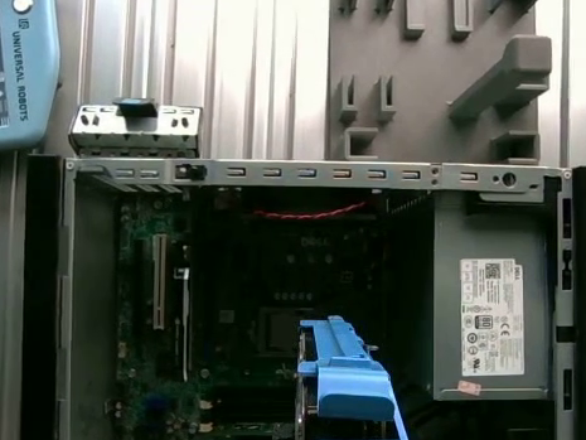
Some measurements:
[request] How long is it, the white label seen at (493, 330) (cm)? No need to be exact. Write numbers in words.
[reply] eight centimetres
[request] How wide is the white label seen at (493, 330), so I know how far to open the claw (cm)? No need to be exact. Write numbers in words.
[reply] four centimetres
